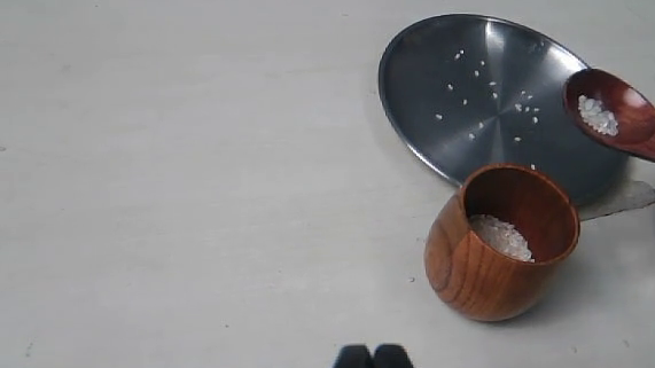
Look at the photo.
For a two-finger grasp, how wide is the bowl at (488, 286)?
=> 7 centimeters.
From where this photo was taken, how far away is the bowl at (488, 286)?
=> 30 centimeters.
